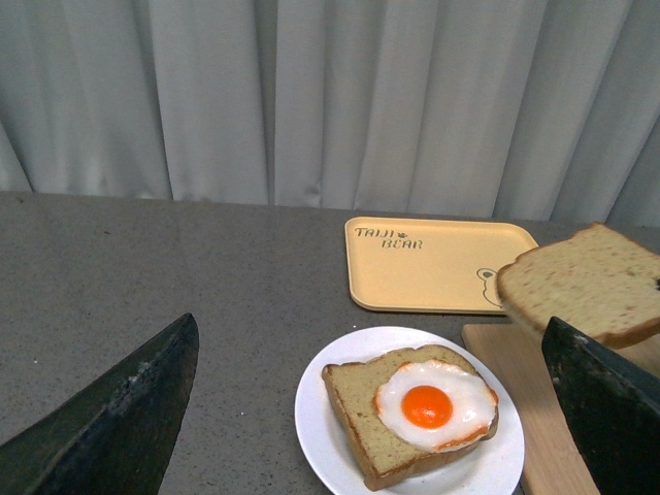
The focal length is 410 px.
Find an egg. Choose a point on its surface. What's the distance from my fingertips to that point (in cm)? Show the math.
Where the fingertips would meet: pixel (365, 340), depth ~ 10.2 cm
Egg: pixel (438, 406), depth ~ 33.0 cm
Ahead = object depth - fingertip depth = 33.0 - 10.2 = 22.8 cm
Right of the fingertips ~ 7.9 cm
Down from the fingertips ~ 10.1 cm
Total distance = sqrt(ahead**2 + right**2 + down**2) = sqrt(22.8**2 + 7.9**2 + 10.1**2) = 26.2 cm
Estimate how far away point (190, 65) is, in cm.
61.3
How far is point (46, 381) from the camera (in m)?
0.406
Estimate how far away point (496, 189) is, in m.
0.731
